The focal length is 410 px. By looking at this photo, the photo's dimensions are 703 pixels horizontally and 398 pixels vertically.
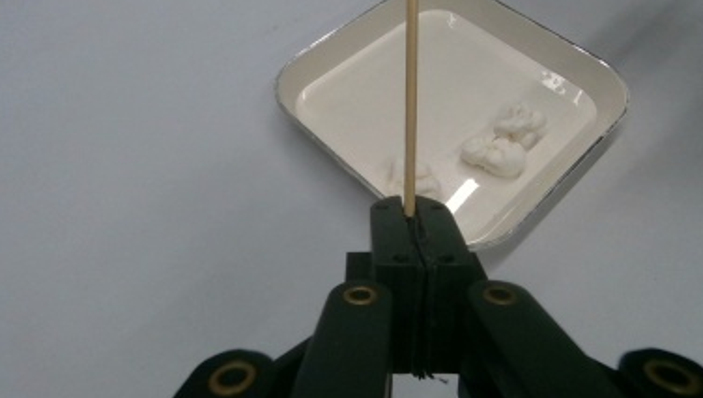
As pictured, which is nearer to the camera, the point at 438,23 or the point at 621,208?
the point at 621,208

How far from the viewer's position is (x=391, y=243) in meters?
0.09

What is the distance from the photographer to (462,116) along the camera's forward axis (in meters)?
0.23

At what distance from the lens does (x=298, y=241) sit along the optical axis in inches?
7.66

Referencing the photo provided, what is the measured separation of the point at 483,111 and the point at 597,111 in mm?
64

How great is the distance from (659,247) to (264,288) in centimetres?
18.6

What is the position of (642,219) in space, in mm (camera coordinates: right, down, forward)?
(143, 10, 193)

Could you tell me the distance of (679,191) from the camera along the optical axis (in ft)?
0.66

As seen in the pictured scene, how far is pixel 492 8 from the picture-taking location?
0.25 m

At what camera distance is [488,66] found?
0.25 metres

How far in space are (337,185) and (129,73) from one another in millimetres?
155

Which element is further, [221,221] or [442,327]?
[221,221]

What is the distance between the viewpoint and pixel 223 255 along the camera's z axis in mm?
193

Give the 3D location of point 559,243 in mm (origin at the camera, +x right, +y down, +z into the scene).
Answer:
(99, 21, 189)

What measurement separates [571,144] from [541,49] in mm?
66

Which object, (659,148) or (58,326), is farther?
(659,148)

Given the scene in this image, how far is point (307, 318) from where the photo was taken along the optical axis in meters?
0.18

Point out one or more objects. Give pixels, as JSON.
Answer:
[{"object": "thin wooden skewer", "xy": [412, 96]}]
